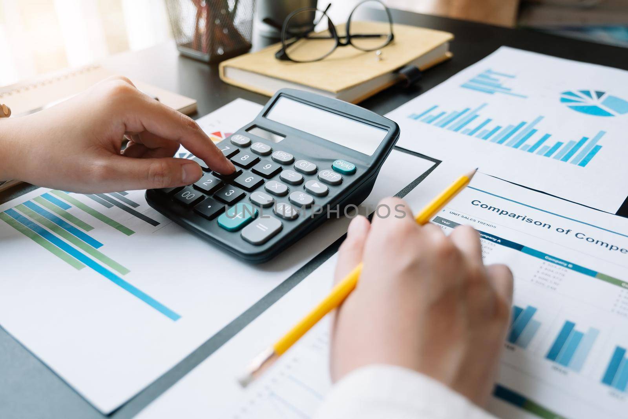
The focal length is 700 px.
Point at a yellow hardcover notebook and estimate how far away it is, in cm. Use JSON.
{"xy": [340, 65], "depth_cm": 63.2}
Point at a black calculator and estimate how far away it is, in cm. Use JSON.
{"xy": [284, 175], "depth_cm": 43.8}
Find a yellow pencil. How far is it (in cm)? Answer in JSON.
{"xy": [342, 290], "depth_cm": 34.1}
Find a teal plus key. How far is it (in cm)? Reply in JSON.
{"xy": [237, 216], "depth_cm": 41.5}
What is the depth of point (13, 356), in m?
0.36
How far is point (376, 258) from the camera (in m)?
0.34
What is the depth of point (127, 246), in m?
0.42
